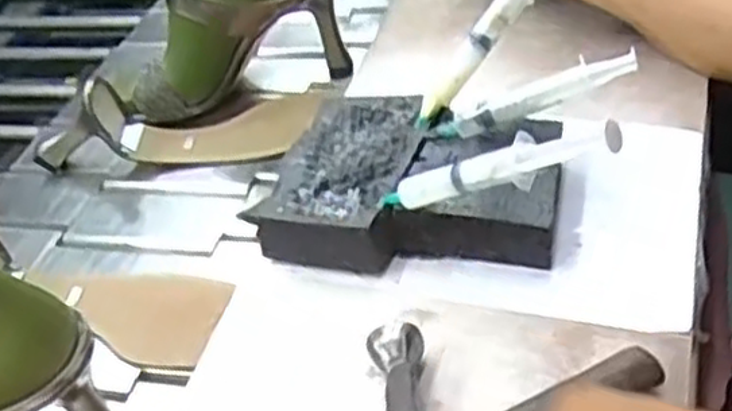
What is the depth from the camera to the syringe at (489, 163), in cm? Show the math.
Opposite edges: (382, 204), (621, 130)
Physical span across the view ≈ 12.3 cm
Apparent span = √((621 − 382)² + (204 − 130)²) = 250 px
Focal length ≈ 900 px
Depth = focal length × physical span ÷ apparent span = 900 × 12.3 ÷ 250 = 44.3 cm
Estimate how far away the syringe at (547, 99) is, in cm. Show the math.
Opposite edges: (439, 137), (637, 59)
Physical span across the view ≈ 12.1 cm
Apparent span = √((637 − 439)² + (137 − 59)²) = 213 px
Depth = focal length × physical span ÷ apparent span = 900 × 12.1 ÷ 213 = 51.1 cm
